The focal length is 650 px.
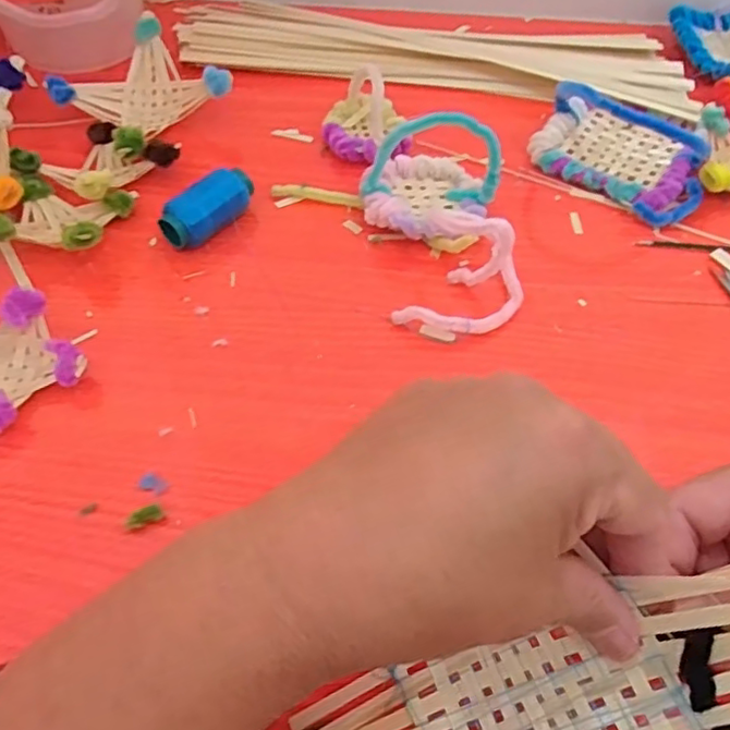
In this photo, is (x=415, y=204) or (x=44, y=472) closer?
(x=44, y=472)

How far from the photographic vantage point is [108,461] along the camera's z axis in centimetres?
28.1

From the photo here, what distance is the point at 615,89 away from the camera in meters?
0.437

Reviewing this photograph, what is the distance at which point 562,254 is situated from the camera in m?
0.361

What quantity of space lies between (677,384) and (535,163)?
0.165 meters

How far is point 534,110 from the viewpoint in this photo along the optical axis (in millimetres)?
435

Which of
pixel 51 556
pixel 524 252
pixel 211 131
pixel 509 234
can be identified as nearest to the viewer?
pixel 51 556

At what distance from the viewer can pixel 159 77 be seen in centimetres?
42.1

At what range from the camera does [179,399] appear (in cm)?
30.0

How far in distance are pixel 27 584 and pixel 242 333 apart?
0.141 meters

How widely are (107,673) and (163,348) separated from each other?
19.1cm

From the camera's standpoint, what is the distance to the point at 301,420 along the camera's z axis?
0.294 meters

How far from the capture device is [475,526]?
0.153 m

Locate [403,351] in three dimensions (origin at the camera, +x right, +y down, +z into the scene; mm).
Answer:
(19, -7, 314)

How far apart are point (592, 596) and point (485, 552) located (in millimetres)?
62

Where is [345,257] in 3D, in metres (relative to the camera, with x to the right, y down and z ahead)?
(-0.010, -0.059, 0.354)

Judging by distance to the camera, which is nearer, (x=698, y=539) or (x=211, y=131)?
(x=698, y=539)

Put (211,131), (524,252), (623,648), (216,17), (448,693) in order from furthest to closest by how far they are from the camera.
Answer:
(216,17)
(211,131)
(524,252)
(448,693)
(623,648)

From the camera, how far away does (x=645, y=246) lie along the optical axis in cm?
36.5

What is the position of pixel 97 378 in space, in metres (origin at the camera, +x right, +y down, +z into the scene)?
(-0.126, 0.006, 0.305)

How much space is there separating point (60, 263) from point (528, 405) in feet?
0.935

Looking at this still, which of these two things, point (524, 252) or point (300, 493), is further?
point (524, 252)

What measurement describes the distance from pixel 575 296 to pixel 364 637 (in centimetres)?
24.4
